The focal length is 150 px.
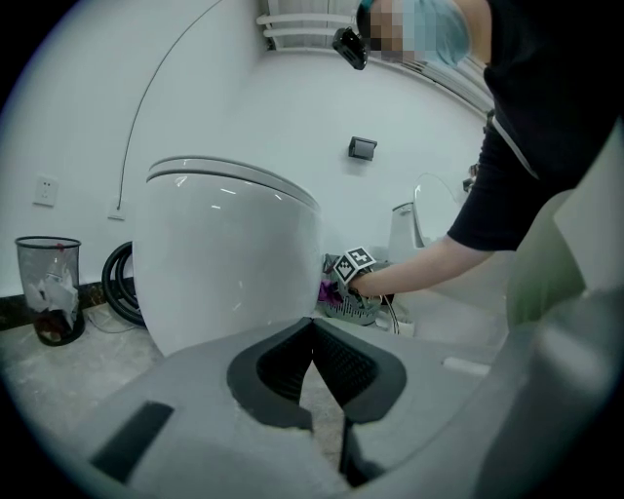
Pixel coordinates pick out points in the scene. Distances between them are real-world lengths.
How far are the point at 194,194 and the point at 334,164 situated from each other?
3.229 feet

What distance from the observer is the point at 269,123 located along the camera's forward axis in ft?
2.951

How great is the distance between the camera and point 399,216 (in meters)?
0.663

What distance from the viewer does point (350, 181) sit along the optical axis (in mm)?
918

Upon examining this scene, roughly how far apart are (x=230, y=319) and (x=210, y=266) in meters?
0.066

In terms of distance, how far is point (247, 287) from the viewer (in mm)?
161

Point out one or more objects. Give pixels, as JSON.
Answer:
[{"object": "coiled black hose", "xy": [122, 283]}, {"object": "black mesh wastebin", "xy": [47, 290]}]

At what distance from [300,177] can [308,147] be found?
0.782 feet

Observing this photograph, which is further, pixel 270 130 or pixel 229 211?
pixel 270 130

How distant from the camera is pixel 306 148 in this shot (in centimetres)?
90.9

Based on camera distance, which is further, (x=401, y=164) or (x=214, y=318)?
(x=401, y=164)

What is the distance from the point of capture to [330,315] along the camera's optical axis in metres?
0.691

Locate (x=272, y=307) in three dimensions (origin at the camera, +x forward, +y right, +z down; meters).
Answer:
(0.184, -0.051, 0.079)

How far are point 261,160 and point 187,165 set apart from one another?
989 millimetres

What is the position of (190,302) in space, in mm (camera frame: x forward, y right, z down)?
(134, -136, 61)

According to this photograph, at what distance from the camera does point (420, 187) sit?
0.605 metres

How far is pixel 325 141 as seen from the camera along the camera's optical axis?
0.903 metres

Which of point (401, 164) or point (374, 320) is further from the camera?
point (401, 164)
